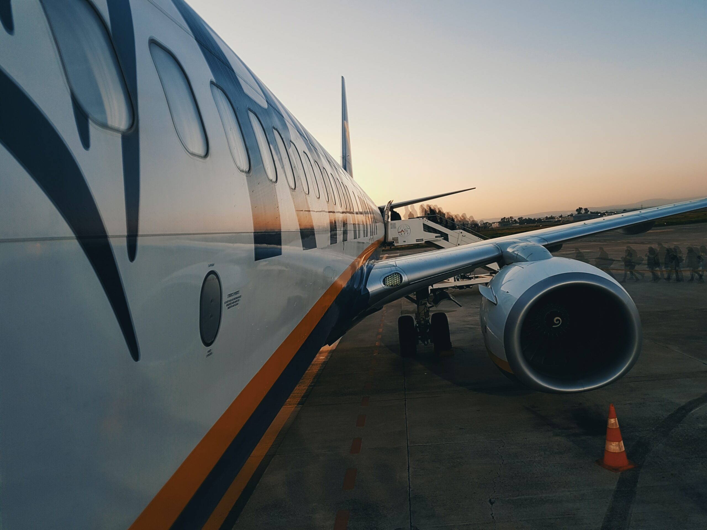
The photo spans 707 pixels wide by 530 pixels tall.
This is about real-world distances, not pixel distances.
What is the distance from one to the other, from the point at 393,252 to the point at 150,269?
177ft

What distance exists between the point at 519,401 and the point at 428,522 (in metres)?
3.36

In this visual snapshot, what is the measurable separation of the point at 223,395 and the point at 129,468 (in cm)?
74

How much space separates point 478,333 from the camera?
1228 centimetres

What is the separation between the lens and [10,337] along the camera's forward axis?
1.02 metres

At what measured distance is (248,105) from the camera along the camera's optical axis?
130 inches

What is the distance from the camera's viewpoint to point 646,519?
4.25m

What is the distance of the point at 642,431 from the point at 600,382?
89 cm

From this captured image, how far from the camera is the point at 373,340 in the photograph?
41.6 ft

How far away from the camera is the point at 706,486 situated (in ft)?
15.4

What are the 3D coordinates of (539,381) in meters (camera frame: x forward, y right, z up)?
(5.75, 2.15, -1.35)

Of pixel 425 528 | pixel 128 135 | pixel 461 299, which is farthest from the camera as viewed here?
pixel 461 299

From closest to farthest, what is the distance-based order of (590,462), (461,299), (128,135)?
(128,135) < (590,462) < (461,299)

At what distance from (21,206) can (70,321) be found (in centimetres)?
29

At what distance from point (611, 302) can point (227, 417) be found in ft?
17.0

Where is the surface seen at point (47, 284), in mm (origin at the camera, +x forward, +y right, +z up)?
(1131, -696, -44)

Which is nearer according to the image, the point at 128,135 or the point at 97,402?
the point at 97,402

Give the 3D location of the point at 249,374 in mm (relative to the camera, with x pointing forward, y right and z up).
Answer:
(2555, -536, -563)

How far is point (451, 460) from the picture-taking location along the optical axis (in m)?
5.61

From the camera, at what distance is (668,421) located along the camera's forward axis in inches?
243

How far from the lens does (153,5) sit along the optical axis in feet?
6.84

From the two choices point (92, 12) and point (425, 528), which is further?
point (425, 528)

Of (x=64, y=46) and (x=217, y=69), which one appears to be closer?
(x=64, y=46)
